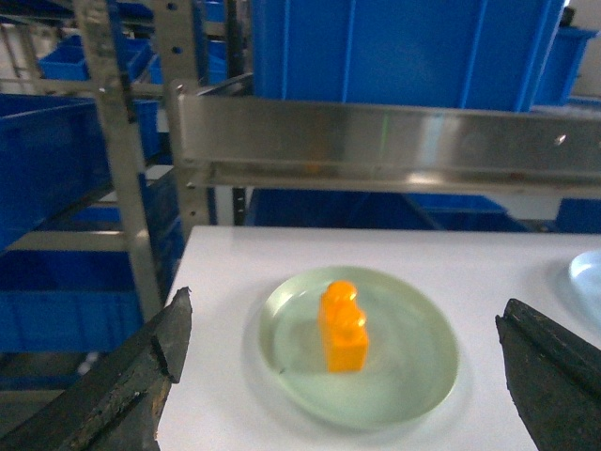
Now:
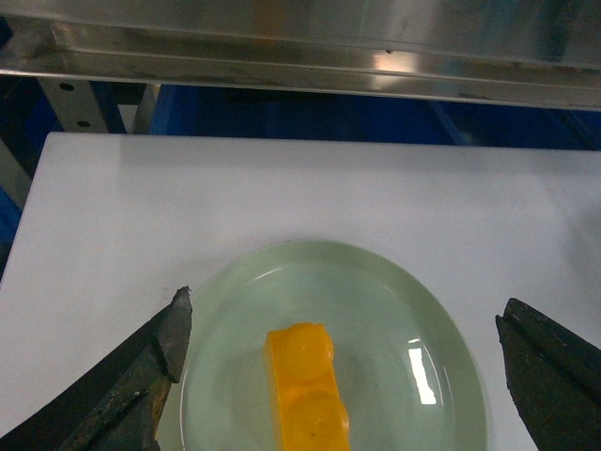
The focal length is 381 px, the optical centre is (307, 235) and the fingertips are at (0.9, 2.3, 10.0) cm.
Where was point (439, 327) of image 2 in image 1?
[430, 314]
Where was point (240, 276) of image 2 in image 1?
[304, 283]
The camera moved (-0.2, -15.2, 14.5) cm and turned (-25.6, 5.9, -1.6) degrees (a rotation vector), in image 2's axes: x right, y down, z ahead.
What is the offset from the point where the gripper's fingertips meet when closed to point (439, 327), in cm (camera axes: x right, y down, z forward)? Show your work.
Match in image 1: (430, 314)
Lens distortion: small
Without the rotation = (430, 314) rotated by (25.6, -5.9, 1.6) degrees = (388, 144)
Shift in y = 144 - 327 = -183 px
Pixels from centre = 144 - 235 = -91 px
Depth = (focal length · move down - pixels from centre · move ahead) / shift = (381 · (-15.2) - (-91) · 14.5) / (-183) = (-5791.2 - (-1319.5)) / (-183) = -4471.7 / (-183) = 24.4 cm
Right of the camera = (x - centre x) · depth / focal length = (439 - 307) · 24.4 / 381 = 8.5 cm
Down from the camera = (y - centre y) · depth / focal length = (327 - 235) · 24.4 / 381 = 5.9 cm
Offset = (right, down, depth) - fingertips = (8.5, 5.9, 24.4) - (0.9, 2.3, 10.0) = (7.6, 3.6, 14.4) cm
Between the fingers? no
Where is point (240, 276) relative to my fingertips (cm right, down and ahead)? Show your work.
Match in image 1: (304, 283)
Lens distortion: small
Without the rotation = (304, 283) rotated by (25.6, -5.9, 1.6) degrees = (264, 107)
Shift in y = 107 - 276 = -169 px
Pixels from centre = 107 - 235 = -128 px
Depth = (focal length · move down - pixels from centre · move ahead) / shift = (381 · (-15.2) - (-128) · 14.5) / (-169) = (-5791.2 - (-1856)) / (-169) = -3935.2 / (-169) = 23.3 cm
Right of the camera = (x - centre x) · depth / focal length = (240 - 307) · 23.3 / 381 = -4.1 cm
Down from the camera = (y - centre y) · depth / focal length = (276 - 235) · 23.3 / 381 = 2.5 cm
Offset = (right, down, depth) - fingertips = (-4.1, 2.5, 23.3) - (0.9, 2.3, 10.0) = (-5.0, 0.2, 13.3) cm
Between the fingers? no
